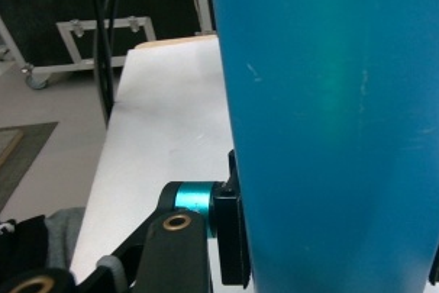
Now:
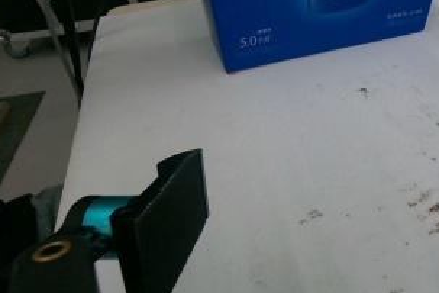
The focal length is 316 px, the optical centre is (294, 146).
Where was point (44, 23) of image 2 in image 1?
[67, 59]
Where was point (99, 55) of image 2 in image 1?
[127, 83]
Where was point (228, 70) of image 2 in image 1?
hidden
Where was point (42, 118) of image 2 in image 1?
[53, 147]
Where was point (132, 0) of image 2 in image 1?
[151, 41]
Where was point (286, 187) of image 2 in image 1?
hidden
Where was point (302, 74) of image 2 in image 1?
hidden
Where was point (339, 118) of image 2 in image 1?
hidden
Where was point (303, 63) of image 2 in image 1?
hidden
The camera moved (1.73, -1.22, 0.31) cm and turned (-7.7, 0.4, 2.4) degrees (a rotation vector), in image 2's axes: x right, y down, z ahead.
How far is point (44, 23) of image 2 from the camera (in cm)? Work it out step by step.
Match in image 1: (67, 59)
Lens distortion: small
Without the rotation = (67, 59) rotated by (7.7, -0.4, -2.4) degrees = (49, 21)
Parallax in x = 49 − 44 = 5 px, too small to triangulate
Estimated depth ≈ 164.7 cm
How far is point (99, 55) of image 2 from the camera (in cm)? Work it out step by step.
Match in image 1: (127, 83)
Lens distortion: small
Without the rotation = (127, 83) rotated by (7.7, -0.4, -2.4) degrees = (115, 45)
Parallax in x = 115 − 99 = 16 px
Pixels from centre = 115 − 294 = -179 px
Depth = (focal length × move right − pixels from centre × move ahead) ÷ parallax = (316 × 1.73 − (-179) × 0.31) ÷ 16 = (546.68 − (-55.49)) ÷ 16 = 602.17 ÷ 16 = 37.6 cm
